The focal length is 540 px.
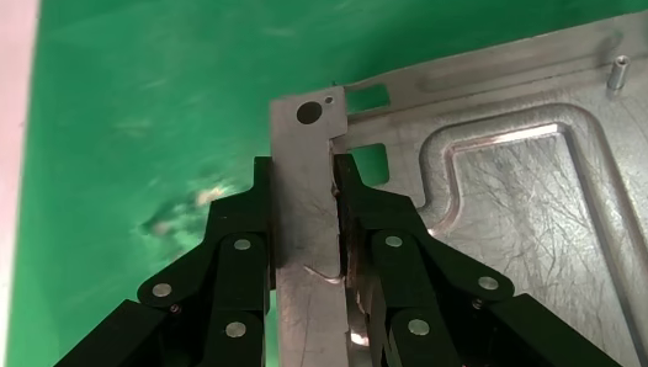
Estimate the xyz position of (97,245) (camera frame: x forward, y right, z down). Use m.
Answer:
(0.214, -0.094, 0.026)

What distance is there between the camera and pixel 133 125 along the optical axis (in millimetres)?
224

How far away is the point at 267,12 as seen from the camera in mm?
219

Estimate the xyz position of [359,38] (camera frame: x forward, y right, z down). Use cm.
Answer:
(20.2, 1.3, -5.5)

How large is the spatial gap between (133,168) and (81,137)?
0.04 m

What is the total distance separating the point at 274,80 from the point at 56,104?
0.11 metres

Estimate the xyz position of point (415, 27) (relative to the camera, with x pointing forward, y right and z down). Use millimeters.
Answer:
(196, 33, -56)

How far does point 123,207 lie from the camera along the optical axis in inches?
8.46

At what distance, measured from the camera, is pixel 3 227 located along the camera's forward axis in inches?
13.88

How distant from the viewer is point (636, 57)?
170 mm

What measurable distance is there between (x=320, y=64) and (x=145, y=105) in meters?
0.08

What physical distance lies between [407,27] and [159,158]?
11.0 cm

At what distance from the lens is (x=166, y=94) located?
223 mm

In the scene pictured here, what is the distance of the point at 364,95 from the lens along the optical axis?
0.622 feet

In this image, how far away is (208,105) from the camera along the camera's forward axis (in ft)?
0.71

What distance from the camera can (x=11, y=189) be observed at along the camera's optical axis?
1.181ft

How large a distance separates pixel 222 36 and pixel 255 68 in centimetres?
2.5

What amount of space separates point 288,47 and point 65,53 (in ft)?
0.39
